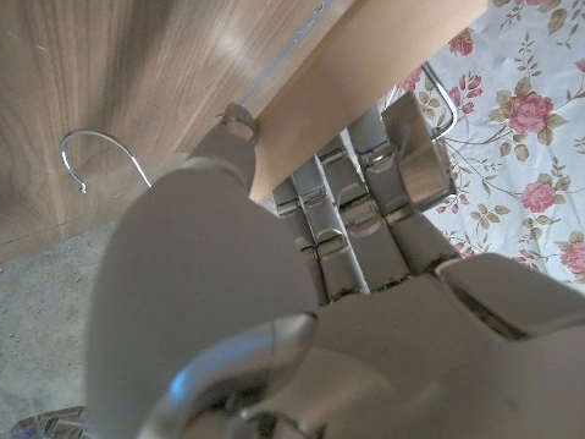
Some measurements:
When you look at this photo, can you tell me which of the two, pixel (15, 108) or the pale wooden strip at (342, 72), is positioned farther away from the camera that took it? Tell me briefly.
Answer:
Pixel (15, 108) is the more distant one.
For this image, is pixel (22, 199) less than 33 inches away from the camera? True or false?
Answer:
True
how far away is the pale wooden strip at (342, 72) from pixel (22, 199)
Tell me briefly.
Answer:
20.0 inches
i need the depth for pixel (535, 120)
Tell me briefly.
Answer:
Its depth is about 15.9 inches.
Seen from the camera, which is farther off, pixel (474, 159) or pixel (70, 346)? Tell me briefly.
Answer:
pixel (70, 346)
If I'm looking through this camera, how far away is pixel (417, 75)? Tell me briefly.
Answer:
19.9 inches.
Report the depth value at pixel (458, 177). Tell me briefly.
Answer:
I'd estimate 20.6 inches.
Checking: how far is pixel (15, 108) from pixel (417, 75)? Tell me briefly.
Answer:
Close to 22.0 inches.
